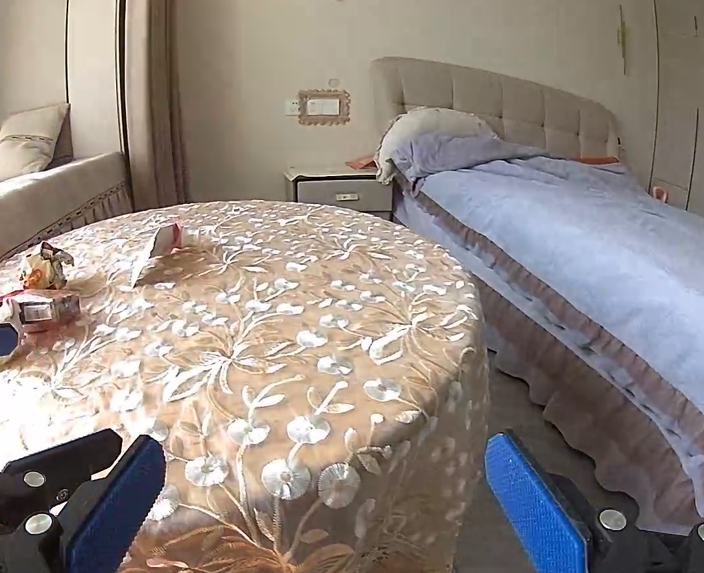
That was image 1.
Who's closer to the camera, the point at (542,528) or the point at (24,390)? point at (542,528)
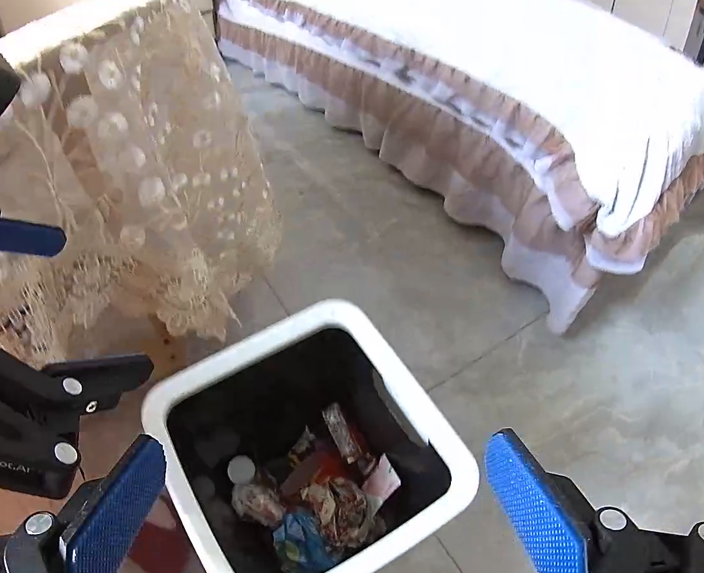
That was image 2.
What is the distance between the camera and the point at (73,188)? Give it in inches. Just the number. 9.4
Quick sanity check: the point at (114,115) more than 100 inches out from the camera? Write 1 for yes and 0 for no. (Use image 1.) 0
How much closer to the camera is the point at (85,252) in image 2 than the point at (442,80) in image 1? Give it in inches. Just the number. 66.4
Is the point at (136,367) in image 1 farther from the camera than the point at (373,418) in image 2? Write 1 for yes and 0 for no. 0
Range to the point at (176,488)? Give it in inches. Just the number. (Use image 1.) 6.6
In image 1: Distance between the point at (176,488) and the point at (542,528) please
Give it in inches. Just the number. 6.7
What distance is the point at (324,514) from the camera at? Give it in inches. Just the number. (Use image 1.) 7.1
